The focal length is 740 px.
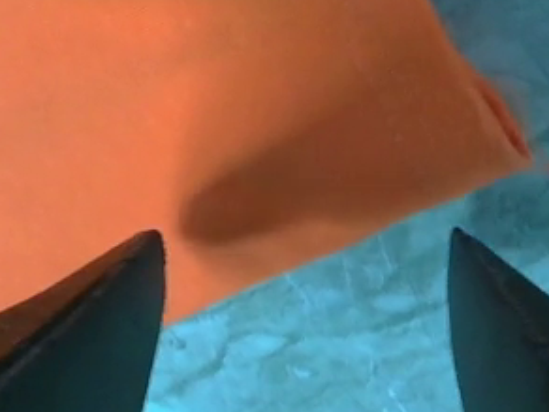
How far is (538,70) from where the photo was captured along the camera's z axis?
0.419 ft

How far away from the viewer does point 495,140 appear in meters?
0.13

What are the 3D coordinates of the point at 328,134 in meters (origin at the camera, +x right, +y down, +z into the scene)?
(0.011, -0.014, 0.145)

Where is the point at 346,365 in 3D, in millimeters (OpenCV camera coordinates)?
(18, 39, 183)

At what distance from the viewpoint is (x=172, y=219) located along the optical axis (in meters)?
0.17

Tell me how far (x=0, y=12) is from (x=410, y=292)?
0.346 ft

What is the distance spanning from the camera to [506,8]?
123 millimetres

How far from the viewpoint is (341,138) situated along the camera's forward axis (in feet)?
0.47

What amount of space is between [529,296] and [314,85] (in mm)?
58

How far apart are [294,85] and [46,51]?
0.05 metres

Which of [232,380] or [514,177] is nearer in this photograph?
[514,177]

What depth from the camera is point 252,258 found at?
171 mm

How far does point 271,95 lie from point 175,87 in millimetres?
21

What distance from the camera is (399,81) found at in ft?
0.44

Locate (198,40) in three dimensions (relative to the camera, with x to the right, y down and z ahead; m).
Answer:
(-0.015, -0.032, 0.143)

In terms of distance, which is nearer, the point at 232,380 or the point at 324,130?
the point at 324,130

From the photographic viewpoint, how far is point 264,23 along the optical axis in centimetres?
13.6

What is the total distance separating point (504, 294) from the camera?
0.10 m

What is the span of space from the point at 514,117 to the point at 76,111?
3.63 inches

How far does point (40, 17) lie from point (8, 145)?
1.40 inches
